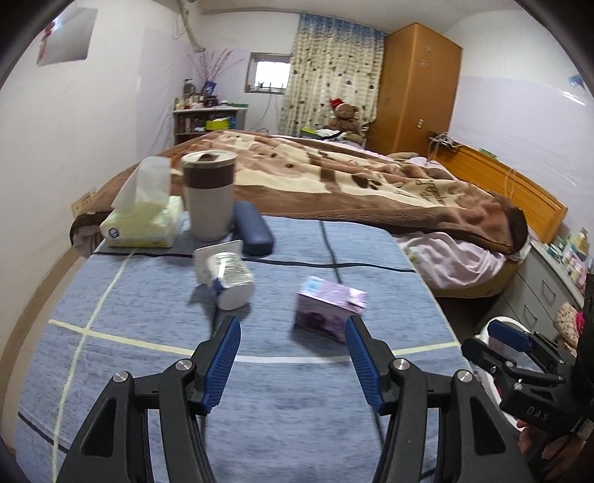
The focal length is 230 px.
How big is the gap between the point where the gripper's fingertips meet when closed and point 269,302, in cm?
15.0

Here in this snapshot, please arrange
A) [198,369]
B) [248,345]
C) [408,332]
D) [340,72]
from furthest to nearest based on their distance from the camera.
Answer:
[340,72], [408,332], [248,345], [198,369]

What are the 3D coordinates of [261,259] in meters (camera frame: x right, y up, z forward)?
(-0.049, 0.001, 0.334)

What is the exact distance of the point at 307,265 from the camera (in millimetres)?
340

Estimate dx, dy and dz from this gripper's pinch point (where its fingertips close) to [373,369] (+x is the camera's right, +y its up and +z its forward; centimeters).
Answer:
(3.0, -0.7, -5.4)

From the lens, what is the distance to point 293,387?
0.637 ft

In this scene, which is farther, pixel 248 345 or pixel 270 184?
pixel 270 184

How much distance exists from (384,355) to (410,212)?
62.0 centimetres

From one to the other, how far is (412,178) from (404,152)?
1.053 meters

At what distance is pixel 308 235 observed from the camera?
1.334ft

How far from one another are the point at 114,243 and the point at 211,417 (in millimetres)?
317

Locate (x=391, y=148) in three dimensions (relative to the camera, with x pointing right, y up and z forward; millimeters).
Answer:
(902, 1048, 1817)

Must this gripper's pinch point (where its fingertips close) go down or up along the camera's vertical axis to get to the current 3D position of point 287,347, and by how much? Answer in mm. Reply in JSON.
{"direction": "down", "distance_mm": 57}

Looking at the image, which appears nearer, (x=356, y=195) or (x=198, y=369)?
(x=198, y=369)

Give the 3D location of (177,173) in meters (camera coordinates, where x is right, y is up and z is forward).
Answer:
(-0.391, 0.289, 0.650)

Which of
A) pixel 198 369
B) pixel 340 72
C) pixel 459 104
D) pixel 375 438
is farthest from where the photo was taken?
pixel 340 72

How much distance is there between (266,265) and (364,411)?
0.758 ft

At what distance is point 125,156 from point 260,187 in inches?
55.35

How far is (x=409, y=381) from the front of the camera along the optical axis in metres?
0.065

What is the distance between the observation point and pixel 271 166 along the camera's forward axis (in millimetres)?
884

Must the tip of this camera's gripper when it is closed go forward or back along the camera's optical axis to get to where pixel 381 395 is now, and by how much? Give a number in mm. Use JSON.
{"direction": "back", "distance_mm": 66}

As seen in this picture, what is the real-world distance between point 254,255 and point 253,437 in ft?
0.818

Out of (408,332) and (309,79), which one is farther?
(309,79)

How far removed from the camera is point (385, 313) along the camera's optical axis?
283 mm

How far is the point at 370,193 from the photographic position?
2.625 feet

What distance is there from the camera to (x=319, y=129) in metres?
2.289

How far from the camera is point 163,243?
318 millimetres
